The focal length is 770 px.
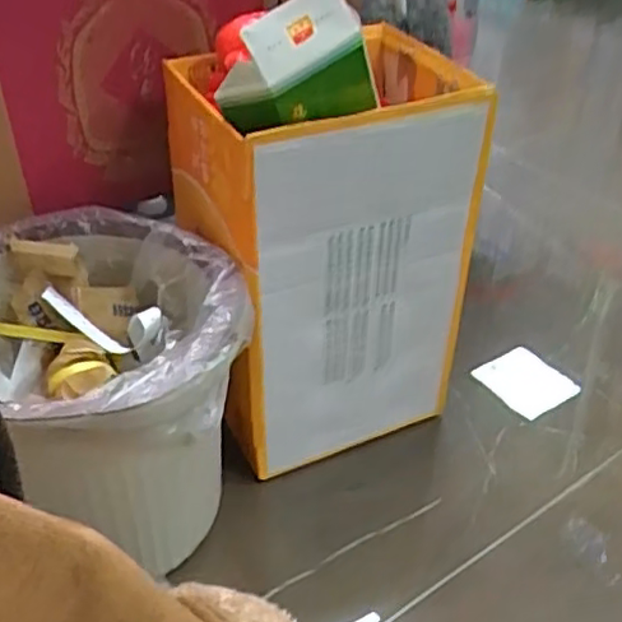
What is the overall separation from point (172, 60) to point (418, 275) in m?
0.300

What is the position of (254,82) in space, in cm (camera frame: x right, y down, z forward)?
(-4.2, -16.9, 57.6)

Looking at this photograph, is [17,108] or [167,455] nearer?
[167,455]

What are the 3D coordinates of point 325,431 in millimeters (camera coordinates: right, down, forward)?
(16, 132, 841)

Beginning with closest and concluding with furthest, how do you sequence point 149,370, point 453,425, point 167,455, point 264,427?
point 149,370, point 167,455, point 264,427, point 453,425

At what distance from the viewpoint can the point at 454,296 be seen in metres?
0.784

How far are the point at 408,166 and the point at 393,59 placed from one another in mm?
132

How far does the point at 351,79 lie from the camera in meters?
0.653

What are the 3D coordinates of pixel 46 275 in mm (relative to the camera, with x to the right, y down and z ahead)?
(-239, -32, 694)

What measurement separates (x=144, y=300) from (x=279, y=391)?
0.171 m

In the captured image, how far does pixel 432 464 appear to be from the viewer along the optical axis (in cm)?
84.3

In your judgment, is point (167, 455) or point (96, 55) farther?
point (96, 55)

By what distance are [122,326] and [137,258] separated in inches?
2.60

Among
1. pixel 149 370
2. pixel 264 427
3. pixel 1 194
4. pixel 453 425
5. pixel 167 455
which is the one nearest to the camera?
pixel 149 370

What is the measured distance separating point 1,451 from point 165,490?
31.3cm

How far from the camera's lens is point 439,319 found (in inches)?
30.95

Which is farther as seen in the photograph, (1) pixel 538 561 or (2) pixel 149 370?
(1) pixel 538 561

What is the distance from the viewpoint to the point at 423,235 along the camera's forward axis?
2.309ft

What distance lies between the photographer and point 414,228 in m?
0.692

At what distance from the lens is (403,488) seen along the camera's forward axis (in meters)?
0.817

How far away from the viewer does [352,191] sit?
0.646 meters

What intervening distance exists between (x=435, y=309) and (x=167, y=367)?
318 mm

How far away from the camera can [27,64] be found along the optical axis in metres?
0.720
